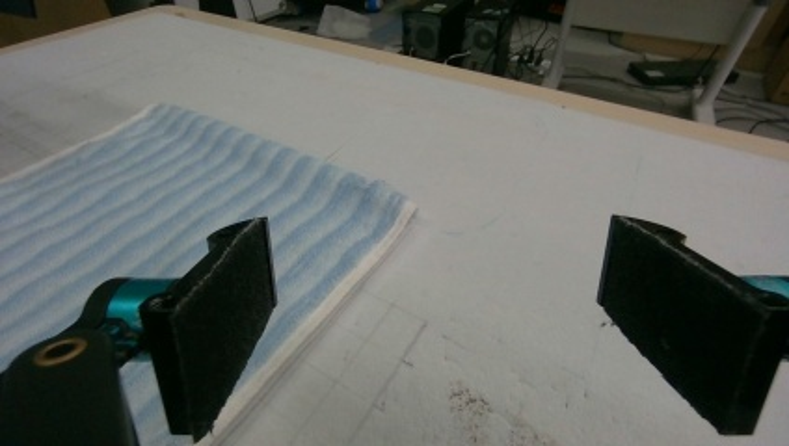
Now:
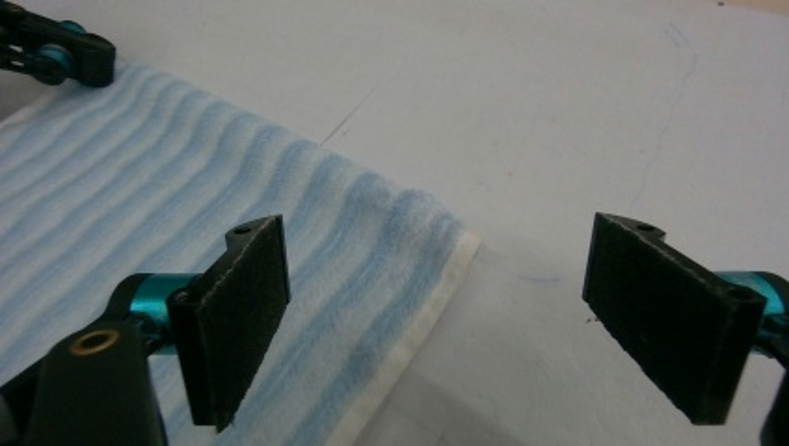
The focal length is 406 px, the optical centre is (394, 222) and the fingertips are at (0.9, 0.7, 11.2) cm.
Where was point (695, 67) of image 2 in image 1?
[547, 137]
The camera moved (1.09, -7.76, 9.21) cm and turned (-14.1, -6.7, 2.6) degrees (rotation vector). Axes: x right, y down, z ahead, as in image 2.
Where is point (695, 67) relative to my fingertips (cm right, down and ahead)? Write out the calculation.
In image 1: (547, 137)
Lens distortion: small
Without the rotation = (547, 137) rotated by (14.1, 6.7, -2.6) degrees = (615, 7)
Disparity in x = 615 - 695 = -80 px
Pixels from centre = 615 - 394 = 221 px
Depth = (focal length * move right - pixels from centre * move ahead) / disparity = (406 * 1.09 - 221 * 9.21) / (-80) = (442.54 - 2035.41) / (-80) = -1592.87 / (-80) = 19.9 cm
Right of the camera ≈ 14.9 cm
Down from the camera ≈ -7.7 cm
From the fingertips = (right, down, depth) - fingertips = (14.9, -7.7, 19.9) - (0.9, 0.7, 11.2) = (14.0, -8.4, 8.7) cm
Would the fingertips close on that exact spot? no
